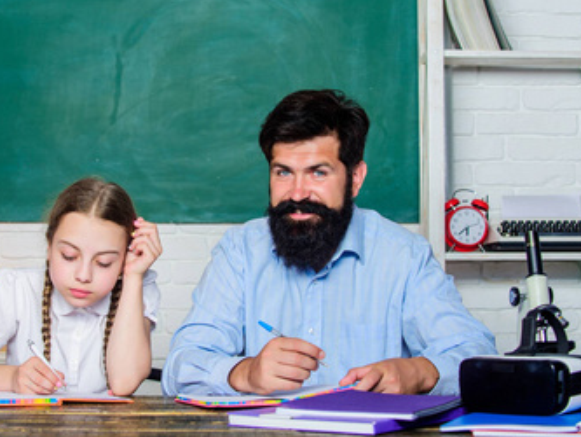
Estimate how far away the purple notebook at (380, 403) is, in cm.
117.1
